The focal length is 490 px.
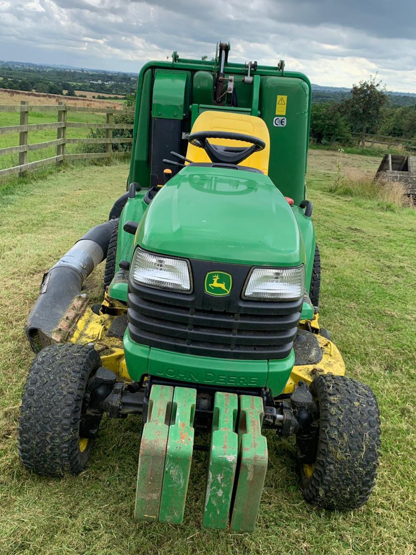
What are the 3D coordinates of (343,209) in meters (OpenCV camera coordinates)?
(2.95, -1.48, 10.77)

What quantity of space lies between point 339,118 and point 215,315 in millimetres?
31905

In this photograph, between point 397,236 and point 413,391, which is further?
point 397,236

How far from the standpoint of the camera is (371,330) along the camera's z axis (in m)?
4.80

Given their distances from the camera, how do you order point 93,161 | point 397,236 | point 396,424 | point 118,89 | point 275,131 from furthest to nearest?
point 118,89, point 93,161, point 397,236, point 275,131, point 396,424

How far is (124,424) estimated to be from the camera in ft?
9.98

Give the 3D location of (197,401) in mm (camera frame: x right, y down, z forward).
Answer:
(-51, 580, 2298)

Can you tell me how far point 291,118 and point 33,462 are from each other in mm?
3691

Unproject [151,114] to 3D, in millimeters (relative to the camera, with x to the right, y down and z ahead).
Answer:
(-533, -1542, 4645)

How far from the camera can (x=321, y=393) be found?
250cm

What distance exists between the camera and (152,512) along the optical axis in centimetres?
206

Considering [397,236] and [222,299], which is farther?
[397,236]

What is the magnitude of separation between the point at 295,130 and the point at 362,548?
140 inches

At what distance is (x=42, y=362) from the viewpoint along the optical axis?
244cm

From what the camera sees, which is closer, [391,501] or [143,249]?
[143,249]

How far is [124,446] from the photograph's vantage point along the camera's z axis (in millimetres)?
2839

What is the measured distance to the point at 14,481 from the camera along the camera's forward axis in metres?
2.47

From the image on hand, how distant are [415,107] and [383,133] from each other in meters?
9.21

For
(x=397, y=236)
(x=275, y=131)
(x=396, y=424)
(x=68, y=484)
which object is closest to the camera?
(x=68, y=484)

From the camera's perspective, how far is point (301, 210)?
12.9ft

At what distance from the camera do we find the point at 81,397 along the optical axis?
2.36 m

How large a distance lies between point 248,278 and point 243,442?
0.67 m

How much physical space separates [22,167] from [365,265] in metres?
6.86
